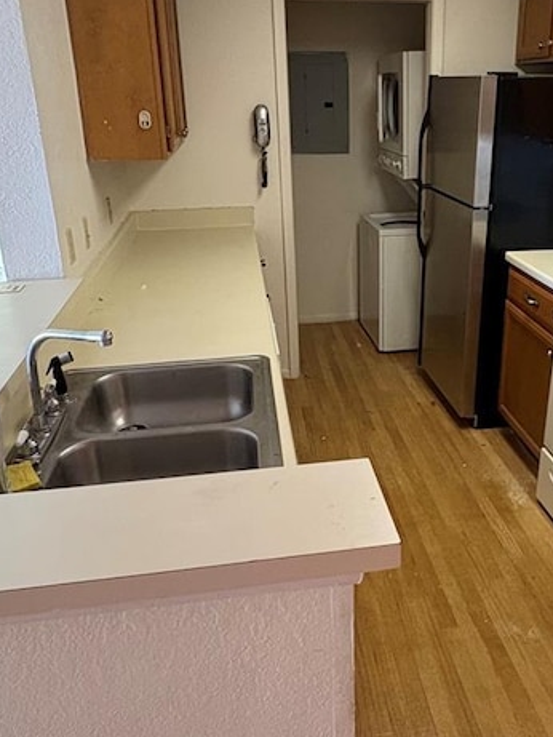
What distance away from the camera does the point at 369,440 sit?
3146 millimetres

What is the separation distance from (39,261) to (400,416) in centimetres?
194

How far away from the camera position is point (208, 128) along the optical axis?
3385mm

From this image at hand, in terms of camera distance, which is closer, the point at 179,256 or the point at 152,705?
the point at 152,705

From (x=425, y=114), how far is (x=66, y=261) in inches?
83.1

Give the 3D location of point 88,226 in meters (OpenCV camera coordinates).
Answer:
(-0.68, -0.53, 2.52)

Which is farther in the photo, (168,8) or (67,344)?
(168,8)

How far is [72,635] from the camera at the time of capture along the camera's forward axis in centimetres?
89

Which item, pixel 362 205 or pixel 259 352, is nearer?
pixel 259 352

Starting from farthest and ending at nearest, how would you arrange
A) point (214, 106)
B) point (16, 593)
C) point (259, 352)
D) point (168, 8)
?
point (214, 106) > point (168, 8) > point (259, 352) > point (16, 593)

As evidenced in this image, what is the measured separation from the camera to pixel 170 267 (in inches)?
110

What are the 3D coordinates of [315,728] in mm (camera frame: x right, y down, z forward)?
(61, 517, 969)

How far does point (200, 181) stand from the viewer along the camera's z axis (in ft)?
11.4

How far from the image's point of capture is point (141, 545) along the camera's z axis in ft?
2.78

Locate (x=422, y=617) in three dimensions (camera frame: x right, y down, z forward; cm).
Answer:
(47, 79, 208)

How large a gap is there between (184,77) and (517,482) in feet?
8.20

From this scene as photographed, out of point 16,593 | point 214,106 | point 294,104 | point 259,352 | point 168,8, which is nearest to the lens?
point 16,593

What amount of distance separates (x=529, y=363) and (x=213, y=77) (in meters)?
2.09

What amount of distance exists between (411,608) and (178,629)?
143 cm

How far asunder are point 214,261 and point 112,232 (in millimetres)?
546

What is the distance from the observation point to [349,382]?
12.4ft

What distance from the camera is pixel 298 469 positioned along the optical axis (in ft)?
3.23

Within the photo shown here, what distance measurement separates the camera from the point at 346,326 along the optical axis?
466 centimetres
